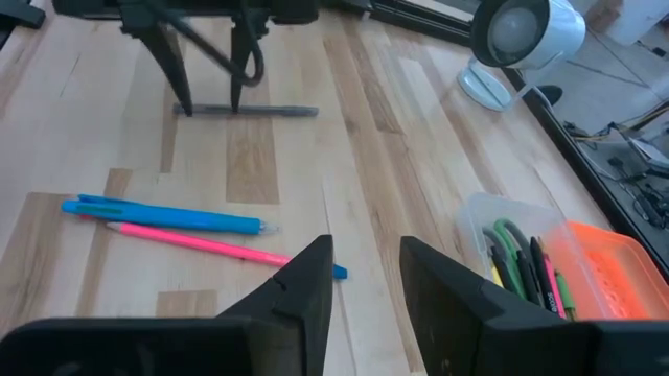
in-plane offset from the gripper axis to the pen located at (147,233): 14 centimetres to the left, 6 centimetres down
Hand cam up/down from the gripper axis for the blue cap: Down
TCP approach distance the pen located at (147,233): 12 centimetres
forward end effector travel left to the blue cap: 14 centimetres
